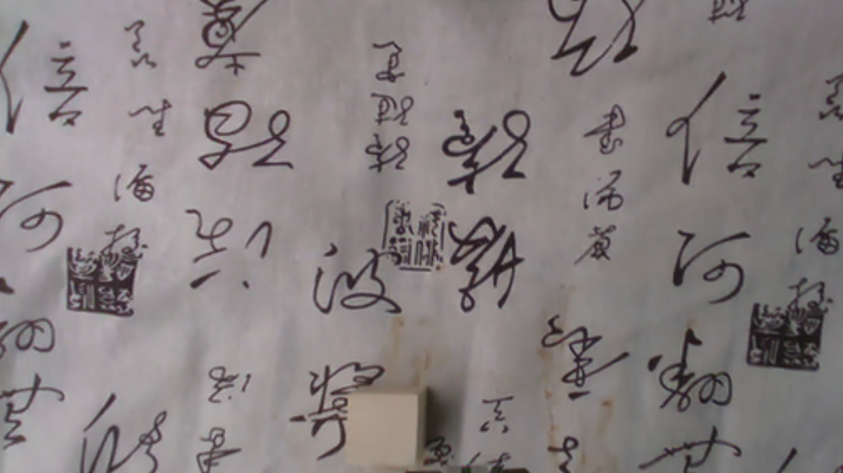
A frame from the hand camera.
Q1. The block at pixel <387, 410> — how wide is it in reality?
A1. 0.034 m.

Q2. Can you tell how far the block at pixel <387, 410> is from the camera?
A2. 0.333 m.

